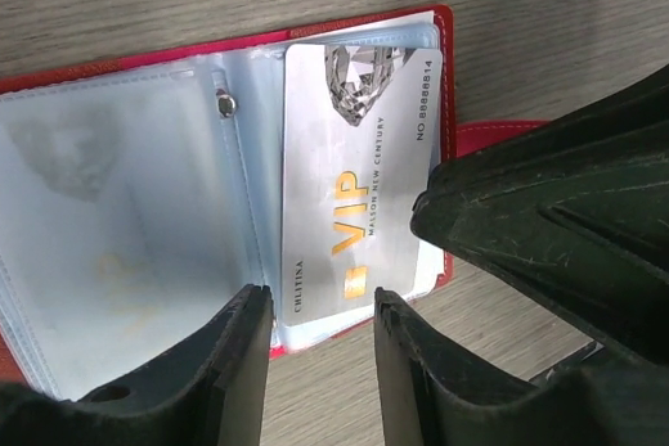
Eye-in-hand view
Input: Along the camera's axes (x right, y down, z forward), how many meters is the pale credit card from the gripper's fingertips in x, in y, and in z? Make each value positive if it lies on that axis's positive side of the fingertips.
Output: 0.012, -0.057, -0.002
